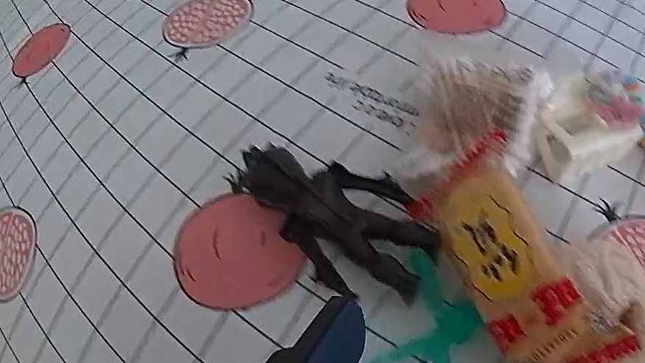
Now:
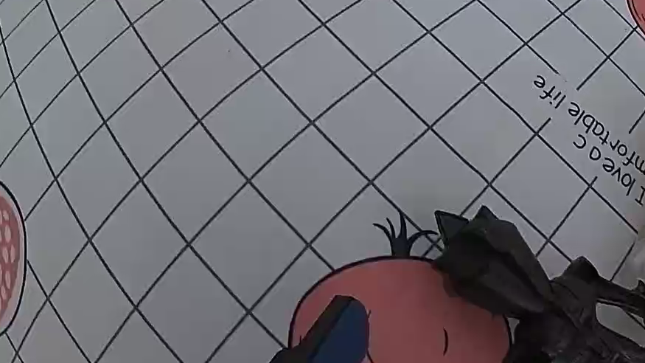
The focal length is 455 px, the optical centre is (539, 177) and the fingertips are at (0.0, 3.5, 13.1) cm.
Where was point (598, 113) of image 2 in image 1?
[375, 85]
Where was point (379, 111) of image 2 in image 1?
[227, 117]
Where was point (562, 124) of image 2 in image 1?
[344, 97]
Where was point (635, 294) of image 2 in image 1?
[383, 182]
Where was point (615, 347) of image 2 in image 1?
[360, 216]
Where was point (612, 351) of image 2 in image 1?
[358, 218]
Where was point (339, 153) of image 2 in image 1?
[205, 145]
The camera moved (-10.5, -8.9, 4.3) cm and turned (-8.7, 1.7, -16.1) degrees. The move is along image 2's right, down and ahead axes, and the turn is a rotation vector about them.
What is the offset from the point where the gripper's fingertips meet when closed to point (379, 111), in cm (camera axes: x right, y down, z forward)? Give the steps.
In image 1: (227, 117)
Lens distortion: too large to triangulate
Depth ≈ 15.1 cm
Right of the camera ≈ -5.6 cm
Down from the camera ≈ -2.3 cm
Offset = (right, down, depth) - fingertips = (-5.6, -2.3, 15.1) - (0.0, 3.5, 13.1) = (-5.6, -5.8, 2.0) cm
Between the fingers? no
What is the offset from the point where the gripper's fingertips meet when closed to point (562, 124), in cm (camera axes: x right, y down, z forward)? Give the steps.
In image 1: (344, 97)
Lens distortion: too large to triangulate
Depth ≈ 18.2 cm
Right of the camera = (x - centre x) × depth / focal length = (562 - 539) × 18.2 / 455 = 0.9 cm
Down from the camera = (y - centre y) × depth / focal length = (124 - 177) × 18.2 / 455 = -2.1 cm
Offset = (right, down, depth) - fingertips = (0.9, -2.1, 18.2) - (0.0, 3.5, 13.1) = (0.9, -5.6, 5.1) cm
Between the fingers? no
